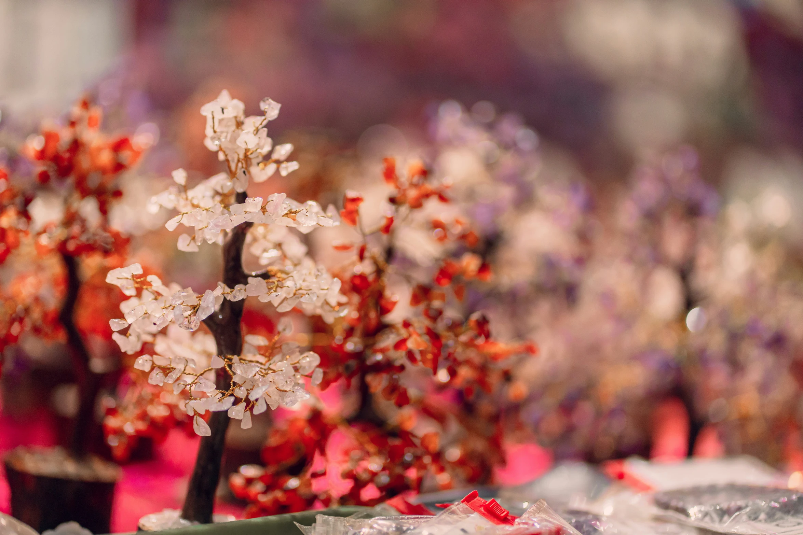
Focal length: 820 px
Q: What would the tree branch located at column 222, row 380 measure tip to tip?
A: The estimated length of the tree branch located at column 222, row 380 is 6.0 in.
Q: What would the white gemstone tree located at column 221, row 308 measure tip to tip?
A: The estimated length of the white gemstone tree located at column 221, row 308 is 7.1 in.
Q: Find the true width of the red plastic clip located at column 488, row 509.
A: The width across the red plastic clip located at column 488, row 509 works out to 0.3 in.
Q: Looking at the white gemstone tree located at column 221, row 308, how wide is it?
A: The width across the white gemstone tree located at column 221, row 308 works out to 4.0 in.
